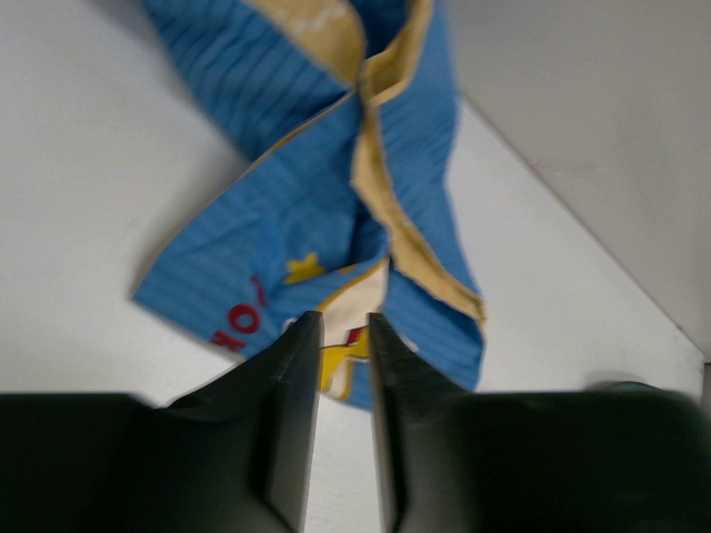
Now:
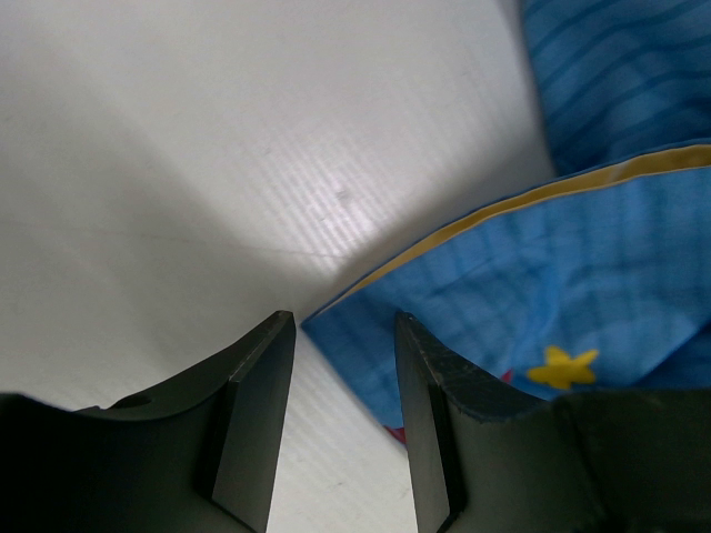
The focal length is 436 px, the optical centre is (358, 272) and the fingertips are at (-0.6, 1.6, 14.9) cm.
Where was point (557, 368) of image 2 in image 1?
[299, 271]
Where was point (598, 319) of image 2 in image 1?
[304, 234]
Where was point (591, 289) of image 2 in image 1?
[294, 220]
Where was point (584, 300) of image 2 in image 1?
[294, 227]
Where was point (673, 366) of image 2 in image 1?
[359, 244]
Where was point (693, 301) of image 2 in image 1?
[341, 204]
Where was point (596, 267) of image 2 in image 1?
[288, 207]
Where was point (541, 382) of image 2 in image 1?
[295, 283]
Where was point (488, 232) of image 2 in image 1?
[214, 210]
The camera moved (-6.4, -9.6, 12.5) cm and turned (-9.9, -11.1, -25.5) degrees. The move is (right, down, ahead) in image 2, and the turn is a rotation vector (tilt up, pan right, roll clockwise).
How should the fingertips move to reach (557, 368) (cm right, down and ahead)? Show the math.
Match in image 1: (299, 271)
Lens distortion: small
Corrected for the turn = (299, 271) rotated by (9.9, 11.1, 25.5) degrees = (404, 190)
Parallax in y = 190 - 368 = -178 px
Pixels from centre = 190 - 272 = -82 px
Depth = (focal length * move down - pixels from centre * move ahead) / parallax = (436 * (-9.6) - (-82) * 12.5) / (-178) = (-4185.6 - (-1025)) / (-178) = -3160.6 / (-178) = 17.8 cm
Right of the camera = (x - centre x) * depth / focal length = (557 - 358) * 17.8 / 436 = 8.1 cm
Down from the camera = (y - centre y) * depth / focal length = (368 - 272) * 17.8 / 436 = 3.9 cm
Offset = (right, down, depth) - fingertips = (8.1, 3.9, 17.8) - (-0.6, 1.6, 14.9) = (8.7, 2.3, 2.9) cm
Between the fingers? no
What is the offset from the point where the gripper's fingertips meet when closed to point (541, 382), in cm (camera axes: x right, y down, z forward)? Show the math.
Match in image 1: (295, 283)
Lens distortion: small
Corrected for the turn = (295, 283) rotated by (9.9, 11.1, 25.5) degrees = (395, 200)
Parallax in y = 200 - 382 = -182 px
Pixels from centre = 200 - 272 = -72 px
Depth = (focal length * move down - pixels from centre * move ahead) / parallax = (436 * (-9.6) - (-72) * 12.5) / (-182) = (-4185.6 - (-900)) / (-182) = -3285.6 / (-182) = 18.1 cm
Right of the camera = (x - centre x) * depth / focal length = (541 - 358) * 18.1 / 436 = 7.6 cm
Down from the camera = (y - centre y) * depth / focal length = (382 - 272) * 18.1 / 436 = 4.6 cm
Offset = (right, down, depth) - fingertips = (7.6, 4.6, 18.1) - (-0.6, 1.6, 14.9) = (8.2, 3.0, 3.2) cm
Between the fingers? no
